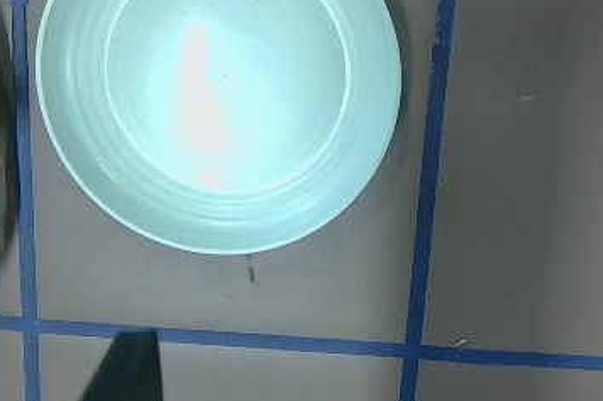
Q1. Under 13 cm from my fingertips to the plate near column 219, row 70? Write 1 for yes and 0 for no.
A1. 0

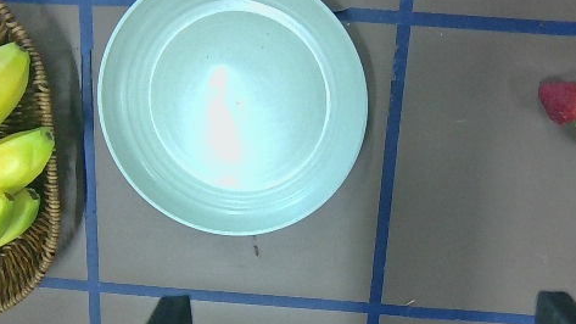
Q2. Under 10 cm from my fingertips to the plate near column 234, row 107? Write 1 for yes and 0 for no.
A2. 0

